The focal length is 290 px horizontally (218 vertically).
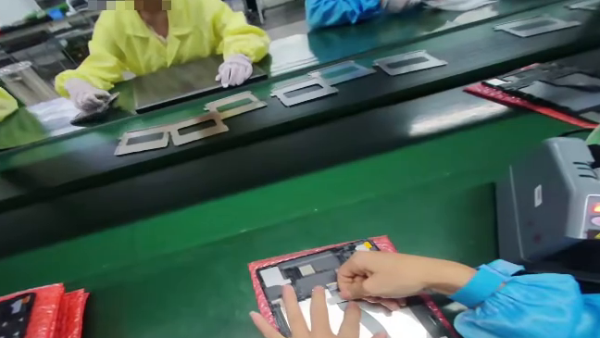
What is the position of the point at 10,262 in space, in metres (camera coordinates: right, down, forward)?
(-0.527, 0.211, 0.420)

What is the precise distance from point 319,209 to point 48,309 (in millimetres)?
391

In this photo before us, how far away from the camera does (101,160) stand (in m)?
0.818

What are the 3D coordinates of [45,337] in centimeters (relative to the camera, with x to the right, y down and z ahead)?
(-26.8, 22.7, 22.1)

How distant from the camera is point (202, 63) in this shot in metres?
1.178

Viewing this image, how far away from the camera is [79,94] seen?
33.42 inches

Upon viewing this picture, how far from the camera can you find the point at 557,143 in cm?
35.7

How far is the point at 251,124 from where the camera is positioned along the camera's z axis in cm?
71.8

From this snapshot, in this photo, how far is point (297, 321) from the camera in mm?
256

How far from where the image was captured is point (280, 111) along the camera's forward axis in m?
0.759

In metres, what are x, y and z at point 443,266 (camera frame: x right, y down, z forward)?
(0.127, 0.115, 0.257)

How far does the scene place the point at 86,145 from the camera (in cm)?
82.3

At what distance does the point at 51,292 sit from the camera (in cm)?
27.5

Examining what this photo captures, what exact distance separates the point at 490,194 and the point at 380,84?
1.586ft
